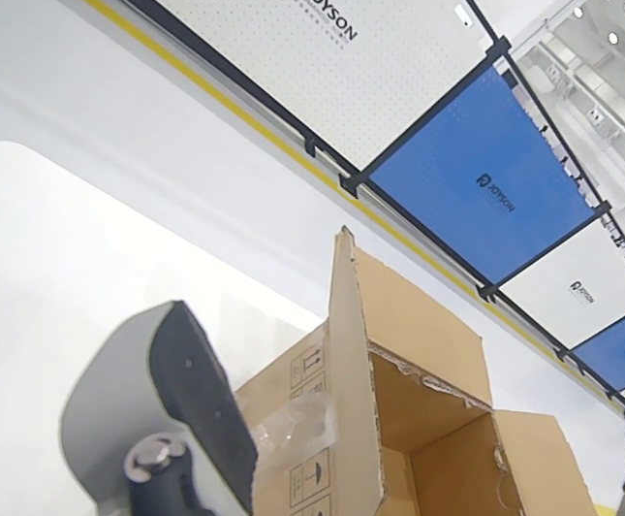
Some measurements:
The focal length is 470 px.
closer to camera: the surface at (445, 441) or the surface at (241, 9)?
surface at (445, 441)

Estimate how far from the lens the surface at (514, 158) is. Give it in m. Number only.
2.65

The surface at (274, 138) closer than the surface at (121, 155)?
nope

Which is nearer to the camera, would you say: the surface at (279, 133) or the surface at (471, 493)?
surface at (471, 493)

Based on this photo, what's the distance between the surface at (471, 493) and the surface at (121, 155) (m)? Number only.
1.53

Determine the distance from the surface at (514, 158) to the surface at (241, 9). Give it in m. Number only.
1.60

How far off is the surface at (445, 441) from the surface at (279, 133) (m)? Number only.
2.18

